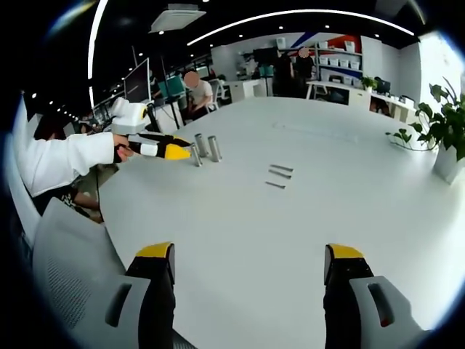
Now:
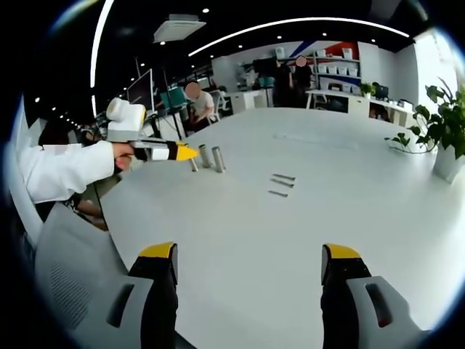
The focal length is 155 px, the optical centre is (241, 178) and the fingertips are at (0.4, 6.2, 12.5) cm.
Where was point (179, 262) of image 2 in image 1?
[176, 262]
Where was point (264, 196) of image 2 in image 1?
[261, 188]
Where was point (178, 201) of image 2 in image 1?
[174, 192]
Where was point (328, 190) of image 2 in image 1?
[326, 183]
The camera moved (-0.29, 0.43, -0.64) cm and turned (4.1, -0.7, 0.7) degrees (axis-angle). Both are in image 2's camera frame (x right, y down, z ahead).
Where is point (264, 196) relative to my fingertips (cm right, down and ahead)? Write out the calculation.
Same point in image 1: (261, 188)
Lens distortion: small
With the camera's turn undone = (261, 188) rotated by (-4.1, 0.7, -0.7) degrees = (263, 199)
Parallax in y = 199 - 196 = 3 px, too small to triangulate
Estimated depth ≈ 29.2 cm
Right of the camera = (x - centre x) · depth / focal length = (264 - 241) · 29.2 / 155 = 4.3 cm
Down from the camera = (y - centre y) · depth / focal length = (196 - 178) · 29.2 / 155 = 3.4 cm
Offset = (right, down, depth) - fingertips = (4.3, 3.4, 29.2) - (0.4, 6.2, 12.5) = (3.9, -2.8, 16.7) cm
Between the fingers? no
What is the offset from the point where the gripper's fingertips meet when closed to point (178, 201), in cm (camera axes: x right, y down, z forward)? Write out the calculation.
Same point in image 1: (174, 192)
Lens distortion: small
With the camera's turn undone = (174, 192) rotated by (-4.1, 0.7, -0.7) degrees = (176, 204)
Parallax in y = 204 - 201 = 3 px, too small to triangulate
Estimated depth ≈ 32.1 cm
Right of the camera ≈ -14.0 cm
Down from the camera ≈ 5.0 cm
Offset = (right, down, depth) - fingertips = (-14.0, 5.0, 32.1) - (0.4, 6.2, 12.5) = (-14.4, -1.2, 19.6) cm
Between the fingers? no
